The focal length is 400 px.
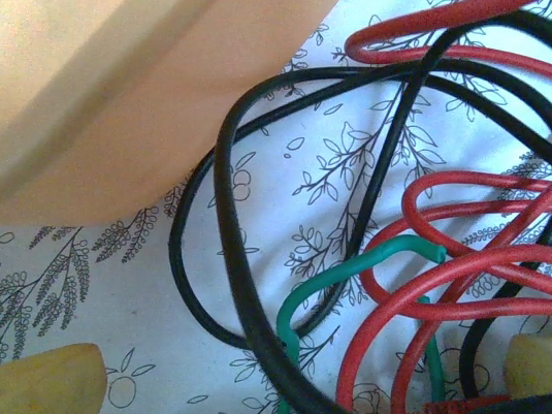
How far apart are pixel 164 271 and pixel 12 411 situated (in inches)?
1.94

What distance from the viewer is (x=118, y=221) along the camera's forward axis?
0.385 feet

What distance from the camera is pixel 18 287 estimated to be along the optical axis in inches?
4.72

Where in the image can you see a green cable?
[319,279]

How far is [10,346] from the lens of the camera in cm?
11.8

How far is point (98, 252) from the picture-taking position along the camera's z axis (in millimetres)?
117

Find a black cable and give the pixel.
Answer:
[232,275]

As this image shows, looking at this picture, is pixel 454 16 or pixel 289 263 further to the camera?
pixel 289 263

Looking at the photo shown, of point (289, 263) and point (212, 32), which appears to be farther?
point (289, 263)

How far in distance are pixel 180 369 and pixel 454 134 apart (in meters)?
0.096

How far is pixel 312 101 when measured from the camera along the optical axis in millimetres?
112

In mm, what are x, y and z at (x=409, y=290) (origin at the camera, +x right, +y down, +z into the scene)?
(27, 17, 81)

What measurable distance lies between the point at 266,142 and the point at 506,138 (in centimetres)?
6.4

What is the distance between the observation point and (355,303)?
4.04 inches

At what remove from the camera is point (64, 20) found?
127mm

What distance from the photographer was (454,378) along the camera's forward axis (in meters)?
0.096

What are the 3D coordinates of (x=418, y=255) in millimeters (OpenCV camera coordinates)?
(37, 13, 102)

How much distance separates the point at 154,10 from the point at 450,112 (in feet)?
0.275

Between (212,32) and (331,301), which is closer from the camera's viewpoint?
(212,32)
